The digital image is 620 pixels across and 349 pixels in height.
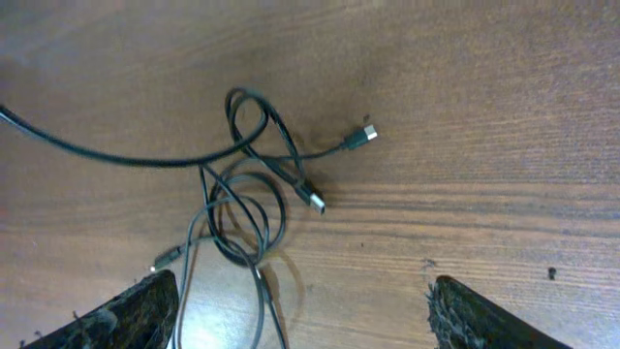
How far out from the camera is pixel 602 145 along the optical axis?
0.17 meters

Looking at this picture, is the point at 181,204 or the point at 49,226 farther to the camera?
the point at 49,226

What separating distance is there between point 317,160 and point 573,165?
16.0 centimetres

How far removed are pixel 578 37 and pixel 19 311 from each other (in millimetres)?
659

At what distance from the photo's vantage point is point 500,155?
19.4cm

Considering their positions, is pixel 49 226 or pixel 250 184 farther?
pixel 49 226

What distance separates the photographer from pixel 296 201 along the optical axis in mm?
254

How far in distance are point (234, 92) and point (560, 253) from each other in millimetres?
267

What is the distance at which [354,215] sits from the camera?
231 mm

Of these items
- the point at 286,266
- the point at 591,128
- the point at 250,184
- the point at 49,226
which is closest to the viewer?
the point at 591,128

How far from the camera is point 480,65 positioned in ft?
0.67

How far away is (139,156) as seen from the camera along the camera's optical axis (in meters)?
0.34

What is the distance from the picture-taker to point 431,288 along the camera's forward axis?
0.20 m

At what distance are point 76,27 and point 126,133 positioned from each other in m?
0.20

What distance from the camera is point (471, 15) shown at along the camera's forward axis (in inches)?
8.21

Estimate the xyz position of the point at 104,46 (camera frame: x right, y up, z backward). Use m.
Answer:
(-0.259, 0.163, -0.397)

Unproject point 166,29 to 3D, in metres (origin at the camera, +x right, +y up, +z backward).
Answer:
(-0.156, 0.160, -0.346)
